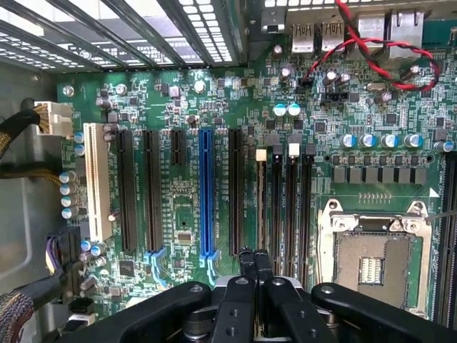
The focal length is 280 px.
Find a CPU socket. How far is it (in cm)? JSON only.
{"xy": [372, 261], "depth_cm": 19.6}
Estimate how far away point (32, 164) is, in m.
0.193
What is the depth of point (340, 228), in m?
0.192
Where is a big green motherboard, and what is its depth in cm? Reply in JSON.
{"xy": [178, 100], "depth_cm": 20.0}
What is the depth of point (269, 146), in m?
0.195
